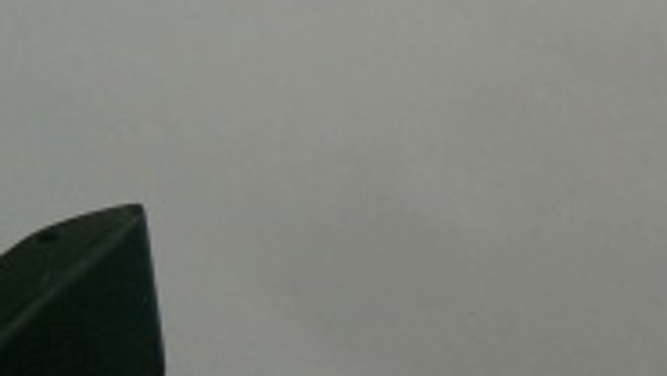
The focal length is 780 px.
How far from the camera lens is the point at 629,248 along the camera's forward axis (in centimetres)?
18.6

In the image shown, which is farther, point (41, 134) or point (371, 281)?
point (41, 134)

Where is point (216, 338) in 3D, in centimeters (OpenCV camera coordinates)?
(-2.8, 3.8, 20.3)

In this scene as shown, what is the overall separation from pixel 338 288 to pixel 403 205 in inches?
1.10

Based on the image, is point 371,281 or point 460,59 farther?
point 460,59

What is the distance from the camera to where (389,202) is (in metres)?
0.211

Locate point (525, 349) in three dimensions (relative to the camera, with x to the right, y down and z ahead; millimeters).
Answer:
(46, 39, 181)

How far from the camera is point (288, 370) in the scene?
194mm

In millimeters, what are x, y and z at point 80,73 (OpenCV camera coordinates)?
(-77, -36, 262)

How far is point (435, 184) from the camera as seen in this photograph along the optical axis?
0.689 ft

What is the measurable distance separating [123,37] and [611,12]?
0.507 ft

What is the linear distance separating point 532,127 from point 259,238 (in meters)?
0.080

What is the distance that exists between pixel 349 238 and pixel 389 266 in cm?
1.4

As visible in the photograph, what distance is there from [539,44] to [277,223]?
0.092 metres

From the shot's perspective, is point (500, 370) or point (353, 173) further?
point (353, 173)

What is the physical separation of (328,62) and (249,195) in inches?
1.91

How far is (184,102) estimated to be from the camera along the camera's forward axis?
0.805 feet

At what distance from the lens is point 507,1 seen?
0.773ft

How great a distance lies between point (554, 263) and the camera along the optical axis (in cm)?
19.0

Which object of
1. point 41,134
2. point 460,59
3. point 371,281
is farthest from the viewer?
point 41,134

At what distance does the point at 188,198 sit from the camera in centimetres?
22.7

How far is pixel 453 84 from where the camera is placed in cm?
22.5

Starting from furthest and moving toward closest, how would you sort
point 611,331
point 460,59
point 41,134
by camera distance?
point 41,134 → point 460,59 → point 611,331
